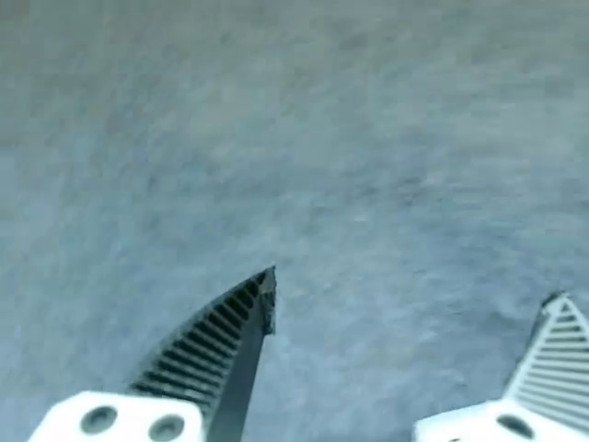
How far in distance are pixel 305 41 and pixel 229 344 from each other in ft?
0.795

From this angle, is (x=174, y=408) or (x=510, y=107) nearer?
(x=174, y=408)

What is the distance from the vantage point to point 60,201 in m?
0.299

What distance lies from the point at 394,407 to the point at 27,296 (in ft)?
0.830

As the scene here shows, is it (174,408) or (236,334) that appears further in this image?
(236,334)

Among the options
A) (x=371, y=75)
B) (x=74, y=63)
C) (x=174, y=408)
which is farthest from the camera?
(x=74, y=63)

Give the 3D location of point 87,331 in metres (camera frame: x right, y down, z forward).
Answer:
(-0.134, 0.072, 0.273)

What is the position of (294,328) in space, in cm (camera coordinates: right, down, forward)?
(0.1, 6.3, 24.4)

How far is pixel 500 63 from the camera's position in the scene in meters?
0.251

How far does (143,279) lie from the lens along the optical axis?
0.270 metres

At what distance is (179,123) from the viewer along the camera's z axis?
11.45 inches

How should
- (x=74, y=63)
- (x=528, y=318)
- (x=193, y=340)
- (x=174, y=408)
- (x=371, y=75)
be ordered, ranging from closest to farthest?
1. (x=174, y=408)
2. (x=193, y=340)
3. (x=528, y=318)
4. (x=371, y=75)
5. (x=74, y=63)

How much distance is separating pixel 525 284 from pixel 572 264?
26 millimetres

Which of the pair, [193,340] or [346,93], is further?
[346,93]

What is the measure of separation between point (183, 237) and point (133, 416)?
20.5 centimetres

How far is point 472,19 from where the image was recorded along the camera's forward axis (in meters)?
0.262

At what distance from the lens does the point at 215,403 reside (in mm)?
83

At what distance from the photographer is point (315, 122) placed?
26.9 centimetres

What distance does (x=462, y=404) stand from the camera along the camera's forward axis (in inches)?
8.57

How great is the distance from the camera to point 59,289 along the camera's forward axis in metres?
0.285

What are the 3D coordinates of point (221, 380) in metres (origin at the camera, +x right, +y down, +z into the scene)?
(-0.015, 0.034, 0.088)

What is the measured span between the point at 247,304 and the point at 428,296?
14.7 centimetres

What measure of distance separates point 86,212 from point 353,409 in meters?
0.218
